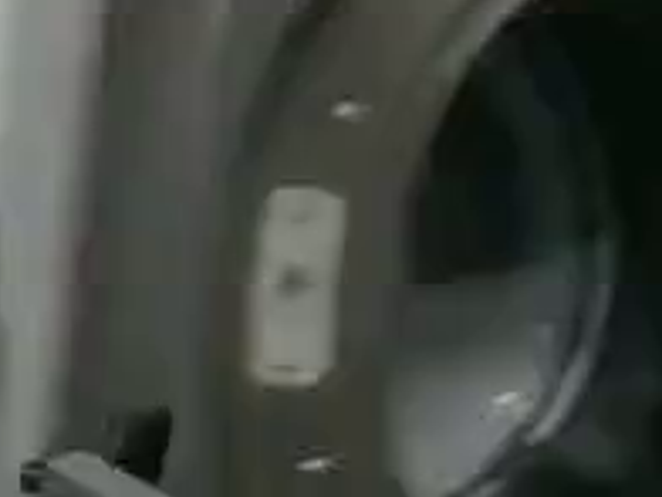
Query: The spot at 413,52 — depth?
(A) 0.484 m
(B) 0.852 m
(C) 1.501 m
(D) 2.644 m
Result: (A) 0.484 m
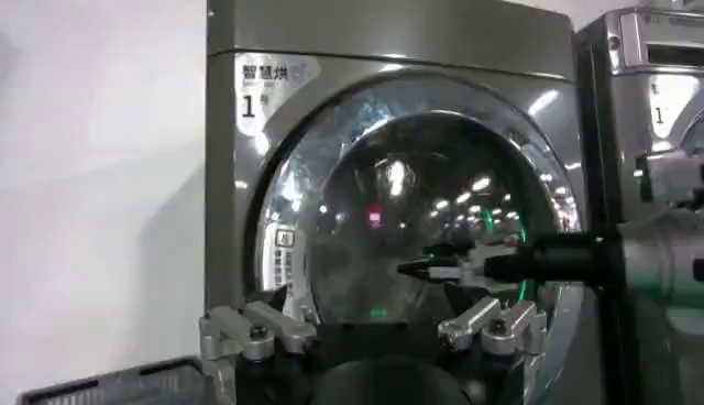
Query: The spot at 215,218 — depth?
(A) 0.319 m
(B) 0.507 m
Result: (B) 0.507 m
